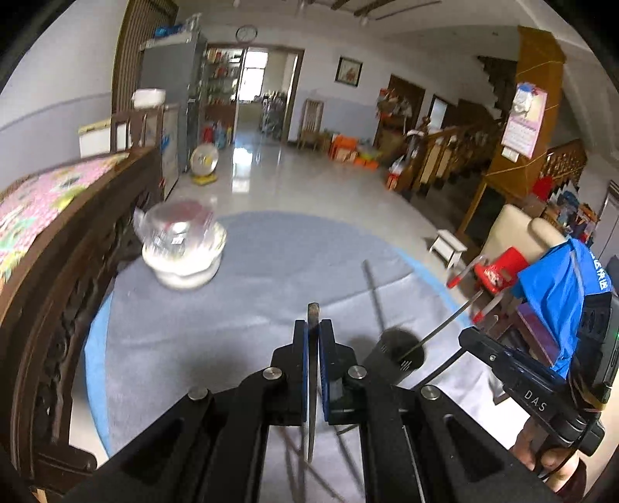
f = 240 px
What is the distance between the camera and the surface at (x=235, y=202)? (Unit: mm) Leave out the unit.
2079
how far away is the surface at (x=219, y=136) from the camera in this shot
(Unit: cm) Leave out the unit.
337.0
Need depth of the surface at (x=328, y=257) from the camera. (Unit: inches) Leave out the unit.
24.8
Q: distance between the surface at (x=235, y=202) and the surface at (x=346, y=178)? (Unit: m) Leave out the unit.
1.779
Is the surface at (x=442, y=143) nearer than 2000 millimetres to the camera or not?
no
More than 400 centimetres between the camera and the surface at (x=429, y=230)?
no
